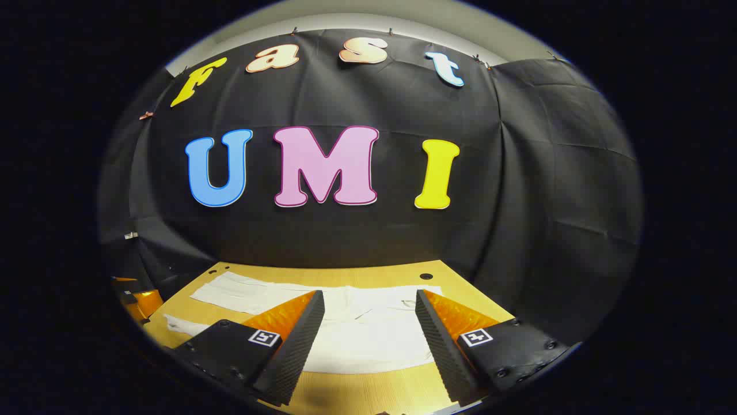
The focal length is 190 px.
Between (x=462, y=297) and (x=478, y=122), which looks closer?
(x=462, y=297)

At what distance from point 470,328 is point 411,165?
685 mm

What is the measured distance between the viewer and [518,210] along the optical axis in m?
0.713

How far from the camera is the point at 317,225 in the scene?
0.675 m

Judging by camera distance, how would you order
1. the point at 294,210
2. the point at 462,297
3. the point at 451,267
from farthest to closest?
the point at 451,267 → the point at 294,210 → the point at 462,297

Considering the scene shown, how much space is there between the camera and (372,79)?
0.580m

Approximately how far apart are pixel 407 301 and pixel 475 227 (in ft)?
1.855

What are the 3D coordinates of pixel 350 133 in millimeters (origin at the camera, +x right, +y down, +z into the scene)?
(-68, -320, 603)

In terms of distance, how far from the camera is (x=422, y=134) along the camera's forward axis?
2.225 ft

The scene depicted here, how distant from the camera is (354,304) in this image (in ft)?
1.677

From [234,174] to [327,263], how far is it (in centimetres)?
56.4

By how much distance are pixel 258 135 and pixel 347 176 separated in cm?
39.1

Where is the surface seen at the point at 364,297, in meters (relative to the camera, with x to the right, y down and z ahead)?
(-0.020, 0.325, 0.566)

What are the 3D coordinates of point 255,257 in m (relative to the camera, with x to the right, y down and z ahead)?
(-0.506, 0.226, 0.685)

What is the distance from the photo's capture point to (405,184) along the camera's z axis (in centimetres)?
69.8

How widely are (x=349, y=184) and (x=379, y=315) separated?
1.630 ft

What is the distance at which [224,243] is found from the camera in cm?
64.2

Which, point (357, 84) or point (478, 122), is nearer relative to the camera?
point (357, 84)

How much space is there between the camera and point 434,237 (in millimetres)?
791

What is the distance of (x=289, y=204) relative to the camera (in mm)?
620

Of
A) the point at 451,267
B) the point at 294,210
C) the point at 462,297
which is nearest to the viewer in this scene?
the point at 462,297

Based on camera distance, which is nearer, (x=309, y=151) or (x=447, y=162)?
(x=309, y=151)

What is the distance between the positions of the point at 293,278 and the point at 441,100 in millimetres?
1112
